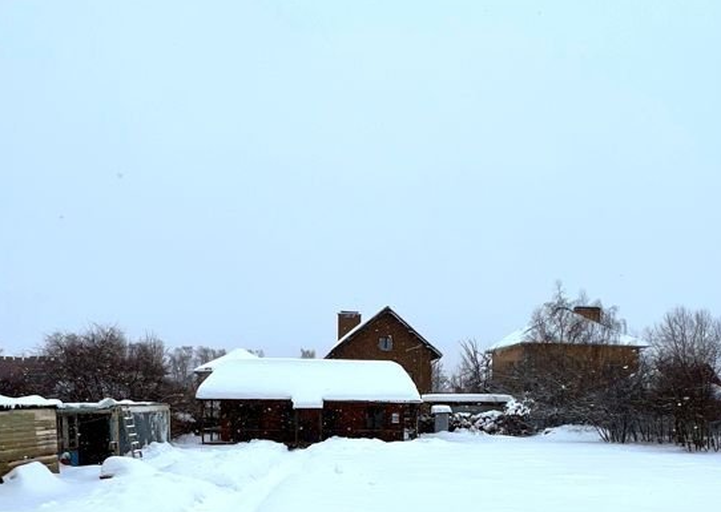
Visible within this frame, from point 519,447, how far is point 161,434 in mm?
14464

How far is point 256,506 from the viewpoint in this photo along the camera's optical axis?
1213cm

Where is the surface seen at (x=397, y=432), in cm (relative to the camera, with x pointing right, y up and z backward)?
(173, -845, -3142)

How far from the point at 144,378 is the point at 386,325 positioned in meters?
14.7

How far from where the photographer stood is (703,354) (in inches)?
1284

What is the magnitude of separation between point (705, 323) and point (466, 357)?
19015 millimetres

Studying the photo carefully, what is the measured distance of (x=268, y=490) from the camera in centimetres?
1429

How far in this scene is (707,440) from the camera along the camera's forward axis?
83.9 feet

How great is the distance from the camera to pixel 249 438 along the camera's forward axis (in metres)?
31.2

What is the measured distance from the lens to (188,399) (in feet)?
141

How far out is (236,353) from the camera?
47.8 m

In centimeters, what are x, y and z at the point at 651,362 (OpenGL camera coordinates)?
(1427, -525, -3217)

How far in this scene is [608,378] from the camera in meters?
35.3

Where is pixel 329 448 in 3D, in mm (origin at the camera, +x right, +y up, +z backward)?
(-1106, -6893, -23585)

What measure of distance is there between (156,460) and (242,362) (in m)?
15.1

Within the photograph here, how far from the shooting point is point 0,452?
14.4m
